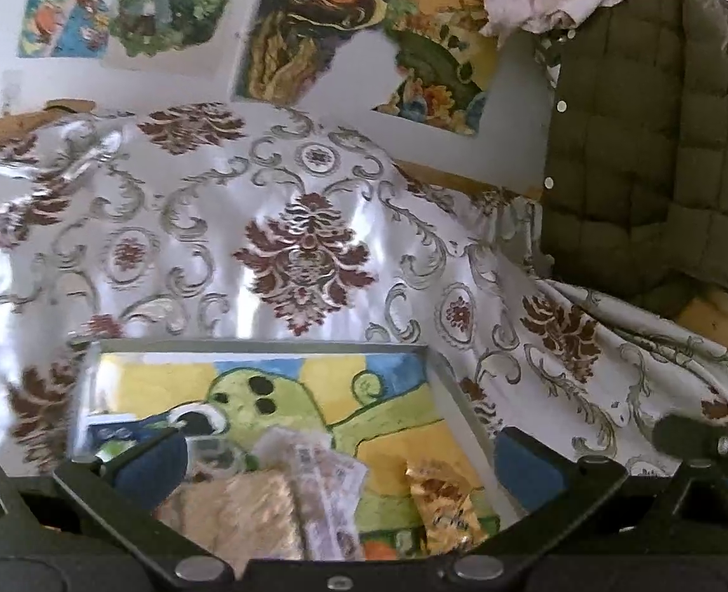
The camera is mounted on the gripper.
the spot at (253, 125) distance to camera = 0.682 metres
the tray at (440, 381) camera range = 0.497 metres
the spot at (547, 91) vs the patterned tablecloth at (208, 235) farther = the spot at (547, 91)
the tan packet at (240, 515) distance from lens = 0.269 metres
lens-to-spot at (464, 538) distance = 0.344 metres
